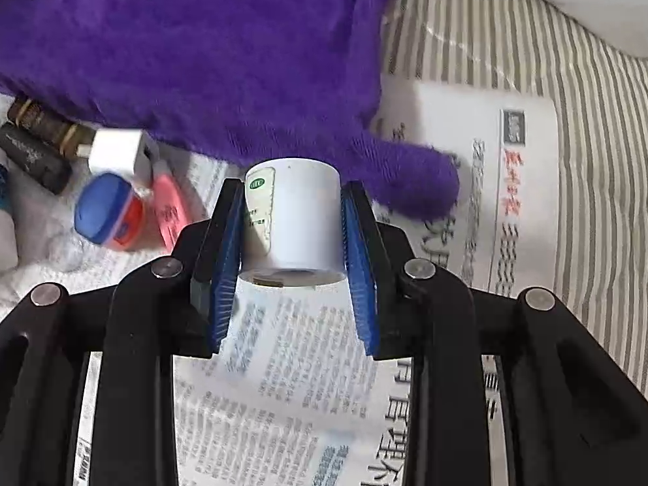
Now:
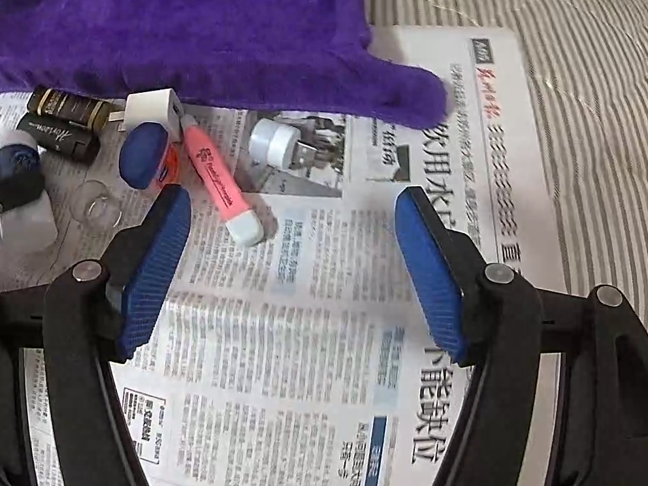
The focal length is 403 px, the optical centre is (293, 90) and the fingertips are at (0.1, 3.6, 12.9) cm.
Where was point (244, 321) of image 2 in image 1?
[183, 404]
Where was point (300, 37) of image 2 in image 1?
[303, 79]
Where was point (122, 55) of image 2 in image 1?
[95, 83]
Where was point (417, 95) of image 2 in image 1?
[424, 183]
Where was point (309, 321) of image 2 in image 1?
[251, 421]
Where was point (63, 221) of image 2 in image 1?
[24, 249]
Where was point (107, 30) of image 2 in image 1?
[96, 38]
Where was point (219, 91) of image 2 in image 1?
[199, 138]
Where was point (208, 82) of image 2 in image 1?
[185, 127]
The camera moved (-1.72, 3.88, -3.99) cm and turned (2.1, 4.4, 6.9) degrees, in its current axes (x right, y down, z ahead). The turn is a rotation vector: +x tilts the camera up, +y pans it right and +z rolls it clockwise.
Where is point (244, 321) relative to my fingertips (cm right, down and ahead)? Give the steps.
Match in image 1: (183, 404)
Lens distortion: too large to triangulate
Estimated depth ≈ 16.0 cm
Right of the camera ≈ -2.2 cm
Down from the camera ≈ 10.5 cm
From the fingertips = (right, down, depth) - fingertips = (-2.2, 10.5, 16.0) - (0.1, 3.6, 12.9) = (-2.3, 6.9, 3.1) cm
Would closing now pinch that exact spot? no
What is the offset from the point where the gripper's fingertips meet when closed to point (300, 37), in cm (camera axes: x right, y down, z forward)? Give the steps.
Match in image 1: (303, 79)
Lens distortion: small
With the camera's turn undone = (303, 79) rotated by (-2.1, -4.4, -6.9) degrees = (272, 94)
Shift in y = 94 - 37 = 57 px
Pixels from centre = 94 - 90 = 4 px
Depth = (focal length · move down - pixels from centre · move ahead) / shift = (403 · 3.88 - 4 · (-3.99)) / 57 = (1563.64 - (-15.96)) / 57 = 1579.6 / 57 = 27.7 cm
Right of the camera = (x - centre x) · depth / focal length = (300 - 293) · 27.7 / 403 = 0.5 cm
Down from the camera = (y - centre y) · depth / focal length = (37 - 90) · 27.7 / 403 = -3.6 cm
From the fingertips = (right, down, depth) - fingertips = (0.5, -3.6, 27.7) - (0.1, 3.6, 12.9) = (0.4, -7.2, 14.8) cm
Would closing now pinch that exact spot? no
